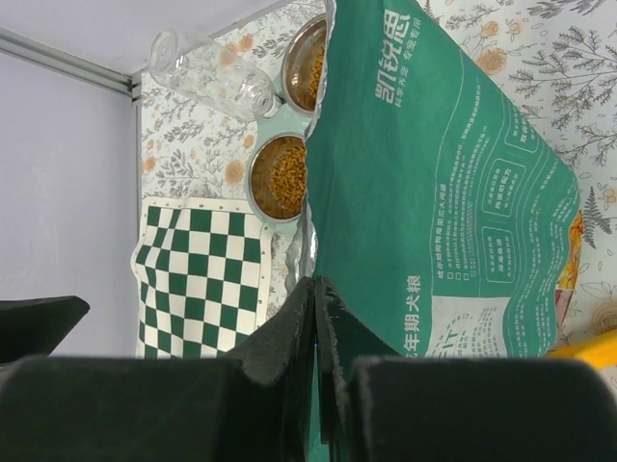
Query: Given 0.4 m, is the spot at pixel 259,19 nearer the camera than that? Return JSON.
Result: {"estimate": false}
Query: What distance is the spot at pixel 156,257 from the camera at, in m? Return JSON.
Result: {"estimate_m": 0.738}
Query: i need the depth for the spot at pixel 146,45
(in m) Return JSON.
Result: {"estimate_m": 0.771}
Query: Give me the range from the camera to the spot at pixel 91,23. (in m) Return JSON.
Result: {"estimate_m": 0.697}
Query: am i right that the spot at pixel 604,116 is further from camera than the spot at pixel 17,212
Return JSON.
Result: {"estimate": false}
